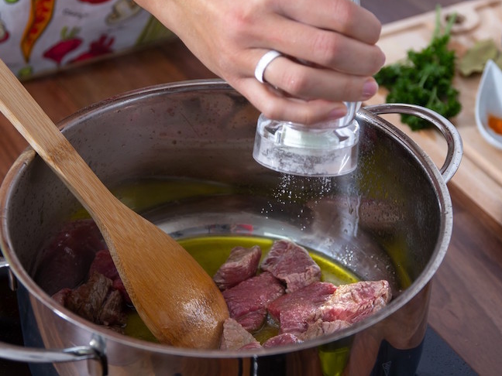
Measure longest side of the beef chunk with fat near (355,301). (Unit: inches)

2.0

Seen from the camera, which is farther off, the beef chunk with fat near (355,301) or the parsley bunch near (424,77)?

parsley bunch

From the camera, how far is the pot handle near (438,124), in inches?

28.1

